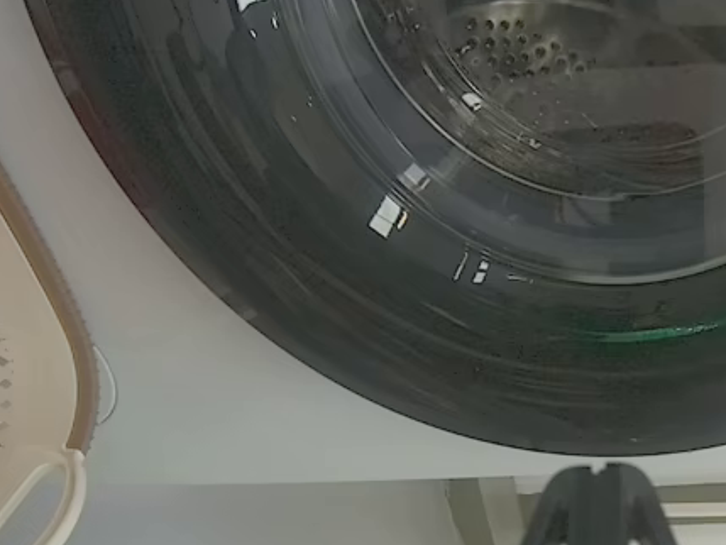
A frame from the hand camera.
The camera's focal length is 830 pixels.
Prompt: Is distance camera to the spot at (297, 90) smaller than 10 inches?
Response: No.

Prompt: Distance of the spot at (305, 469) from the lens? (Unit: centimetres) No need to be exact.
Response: 56

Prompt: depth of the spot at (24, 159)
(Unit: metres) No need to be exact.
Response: 0.49

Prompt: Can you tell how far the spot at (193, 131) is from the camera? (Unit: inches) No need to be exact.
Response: 16

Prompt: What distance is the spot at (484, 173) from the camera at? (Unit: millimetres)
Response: 451

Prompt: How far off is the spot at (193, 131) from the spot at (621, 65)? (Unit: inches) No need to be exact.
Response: 8

